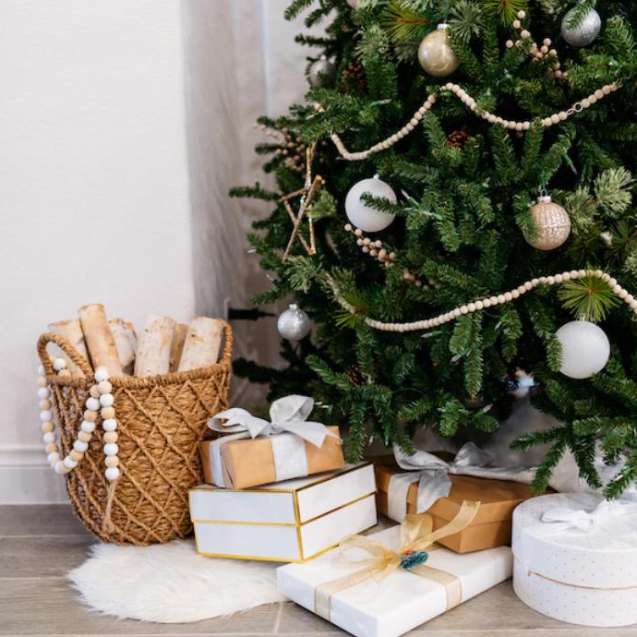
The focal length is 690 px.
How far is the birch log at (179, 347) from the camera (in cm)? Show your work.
Edges: (181, 322), (173, 372)
Real size ≈ 10.0 cm
Size in the image = √((181 - 173)² + (372 - 322)²) = 51 px
Distance from the camera = focal length · real size / size in the image = 690 · 10.0 / 51 = 135.3 cm
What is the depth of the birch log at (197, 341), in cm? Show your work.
Edges: (199, 316), (199, 368)
Real size ≈ 9.7 cm
Size in the image = 368 - 316 = 52 px
Distance from the camera = focal length · real size / size in the image = 690 · 9.7 / 52 = 128.7 cm
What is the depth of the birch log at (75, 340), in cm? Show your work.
Edges: (52, 322), (80, 374)
Real size ≈ 10.5 cm
Size in the image = √((80 - 52)² + (374 - 322)²) = 59 px
Distance from the camera = focal length · real size / size in the image = 690 · 10.5 / 59 = 122.8 cm
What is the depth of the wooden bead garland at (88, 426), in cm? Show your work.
Edges: (59, 357), (67, 473)
Real size ≈ 19.4 cm
Size in the image = √((67 - 59)² + (473 - 357)²) = 116 px
Distance from the camera = focal length · real size / size in the image = 690 · 19.4 / 116 = 115.4 cm
